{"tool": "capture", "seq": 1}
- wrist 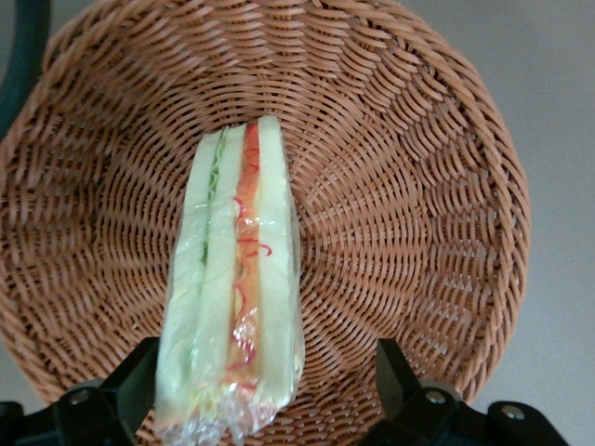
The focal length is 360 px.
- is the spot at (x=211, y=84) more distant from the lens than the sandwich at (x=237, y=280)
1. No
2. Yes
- 2
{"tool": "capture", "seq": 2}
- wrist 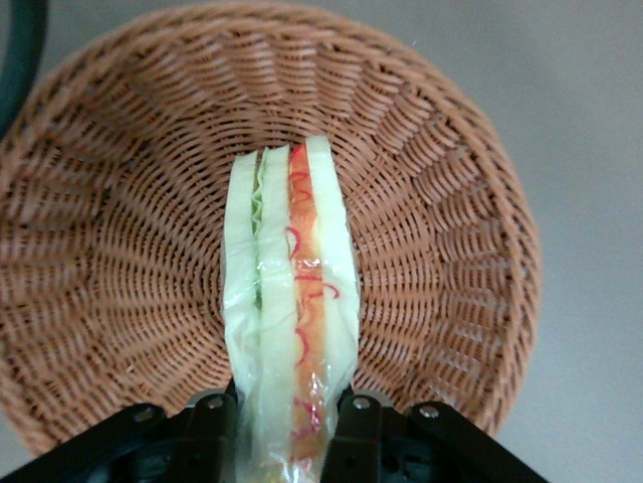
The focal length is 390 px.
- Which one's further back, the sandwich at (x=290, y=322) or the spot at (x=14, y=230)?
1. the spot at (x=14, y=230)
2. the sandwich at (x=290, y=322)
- 1
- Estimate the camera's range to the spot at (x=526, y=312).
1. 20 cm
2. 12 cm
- 1
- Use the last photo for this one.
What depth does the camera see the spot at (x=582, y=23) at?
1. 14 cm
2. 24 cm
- 2
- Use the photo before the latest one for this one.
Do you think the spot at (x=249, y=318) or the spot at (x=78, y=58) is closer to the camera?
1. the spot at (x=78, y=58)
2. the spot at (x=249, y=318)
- 2
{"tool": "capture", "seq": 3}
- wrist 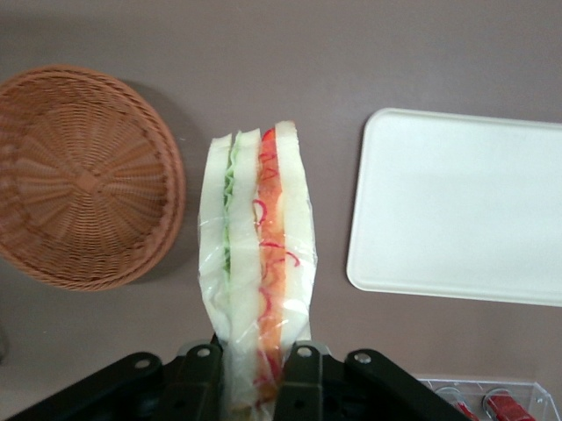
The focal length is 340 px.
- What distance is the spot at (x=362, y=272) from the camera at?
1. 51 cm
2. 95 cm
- 1
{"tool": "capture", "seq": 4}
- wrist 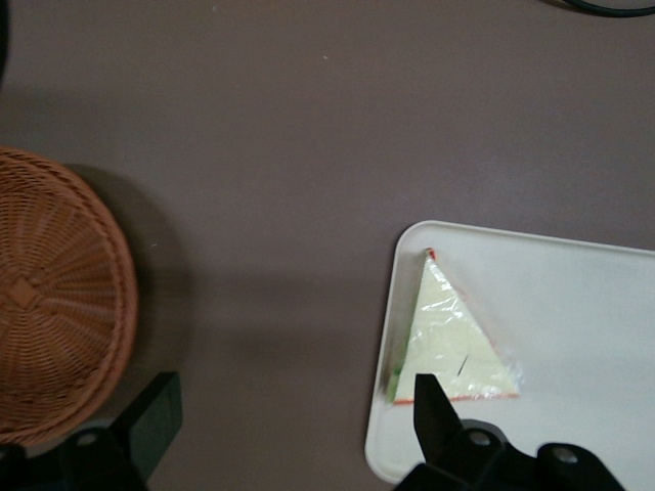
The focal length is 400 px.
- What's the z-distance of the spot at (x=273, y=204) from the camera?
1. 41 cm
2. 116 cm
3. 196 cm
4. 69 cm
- 1
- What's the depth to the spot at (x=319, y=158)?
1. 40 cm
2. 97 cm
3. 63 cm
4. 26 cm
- 1
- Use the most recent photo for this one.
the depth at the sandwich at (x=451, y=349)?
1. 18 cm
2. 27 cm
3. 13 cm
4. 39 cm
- 4
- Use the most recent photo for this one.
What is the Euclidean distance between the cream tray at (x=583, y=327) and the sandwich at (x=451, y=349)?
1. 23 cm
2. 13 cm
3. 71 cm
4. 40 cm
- 2
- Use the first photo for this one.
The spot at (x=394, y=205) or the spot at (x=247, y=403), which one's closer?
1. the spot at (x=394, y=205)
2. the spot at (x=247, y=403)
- 2
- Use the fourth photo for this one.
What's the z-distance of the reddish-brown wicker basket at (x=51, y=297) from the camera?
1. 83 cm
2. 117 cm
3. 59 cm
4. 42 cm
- 4
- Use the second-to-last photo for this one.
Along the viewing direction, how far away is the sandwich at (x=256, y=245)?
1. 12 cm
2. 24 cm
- 1
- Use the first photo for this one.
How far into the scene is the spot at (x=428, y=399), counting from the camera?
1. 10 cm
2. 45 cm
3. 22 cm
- 1
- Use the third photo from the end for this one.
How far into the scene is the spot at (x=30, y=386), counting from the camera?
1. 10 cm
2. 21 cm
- 2
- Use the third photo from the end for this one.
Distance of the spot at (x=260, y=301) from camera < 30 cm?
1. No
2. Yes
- 2
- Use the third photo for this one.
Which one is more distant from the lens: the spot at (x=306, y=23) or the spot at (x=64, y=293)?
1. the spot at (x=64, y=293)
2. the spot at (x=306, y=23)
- 1
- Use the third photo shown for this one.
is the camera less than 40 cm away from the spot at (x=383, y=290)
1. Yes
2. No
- 2
